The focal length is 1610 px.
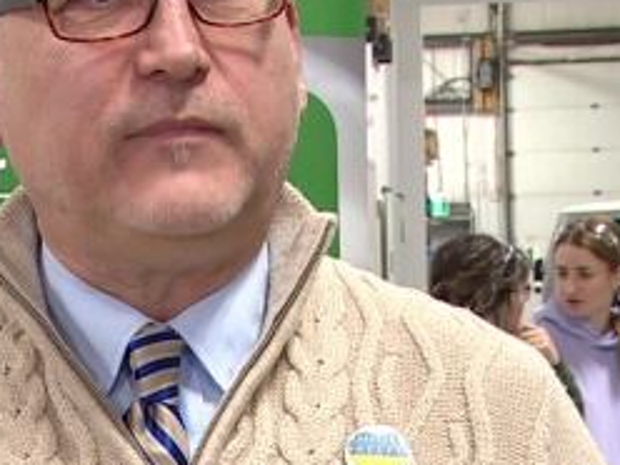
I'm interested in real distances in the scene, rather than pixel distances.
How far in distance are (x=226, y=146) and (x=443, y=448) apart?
327mm

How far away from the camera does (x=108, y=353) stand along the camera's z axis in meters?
1.46

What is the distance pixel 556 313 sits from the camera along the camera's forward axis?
4.67 metres

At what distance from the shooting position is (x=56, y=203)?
1440 millimetres

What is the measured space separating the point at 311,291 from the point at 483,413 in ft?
0.64

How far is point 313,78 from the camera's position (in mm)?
2241

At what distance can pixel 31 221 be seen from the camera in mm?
1526

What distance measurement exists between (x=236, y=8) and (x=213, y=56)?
0.05 meters

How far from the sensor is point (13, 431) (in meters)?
1.39

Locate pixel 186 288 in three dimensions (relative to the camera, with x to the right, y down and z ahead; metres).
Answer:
(-0.11, 0.05, 1.48)

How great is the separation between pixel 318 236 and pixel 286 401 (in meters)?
0.17

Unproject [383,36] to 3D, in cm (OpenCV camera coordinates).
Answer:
(47, -127, 1053)

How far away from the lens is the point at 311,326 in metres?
1.48

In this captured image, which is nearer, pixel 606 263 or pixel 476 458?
pixel 476 458

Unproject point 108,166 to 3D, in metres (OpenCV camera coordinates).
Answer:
(-0.17, -0.06, 1.39)

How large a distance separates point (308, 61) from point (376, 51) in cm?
837

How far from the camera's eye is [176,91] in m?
1.38

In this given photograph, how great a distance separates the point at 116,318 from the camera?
57.5 inches

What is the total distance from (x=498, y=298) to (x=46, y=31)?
9.89 ft

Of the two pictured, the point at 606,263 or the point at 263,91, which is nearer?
the point at 263,91
